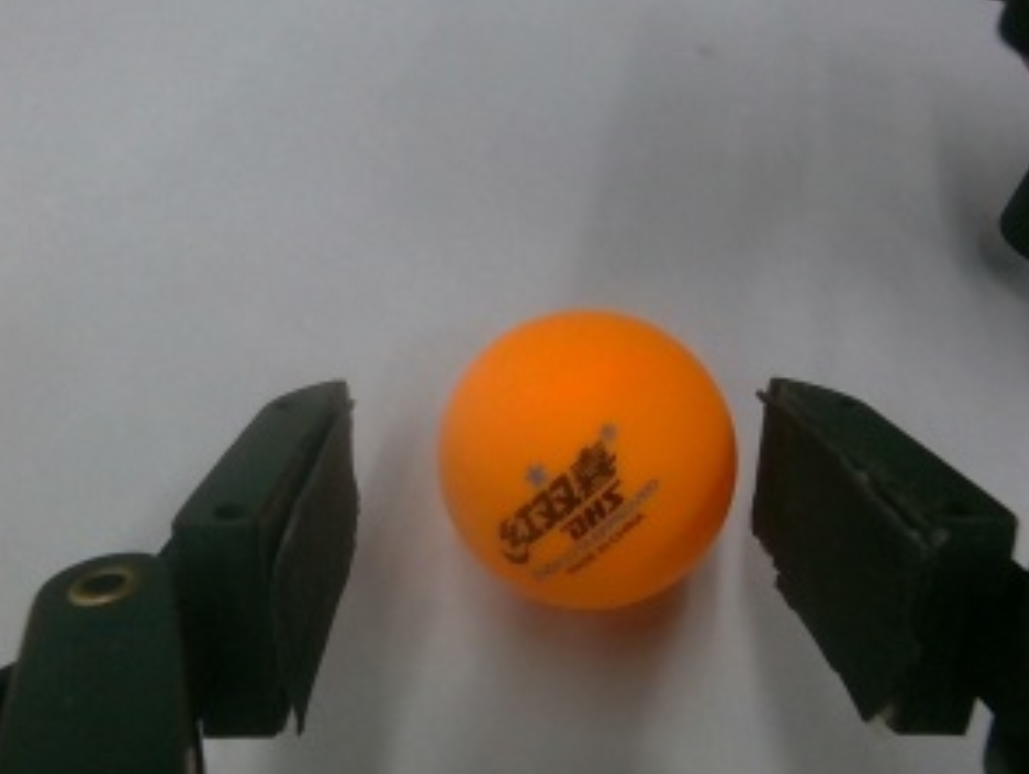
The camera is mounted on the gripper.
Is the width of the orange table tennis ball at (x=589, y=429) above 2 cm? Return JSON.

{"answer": true}

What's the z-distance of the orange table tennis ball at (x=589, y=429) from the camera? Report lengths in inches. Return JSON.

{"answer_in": 3}

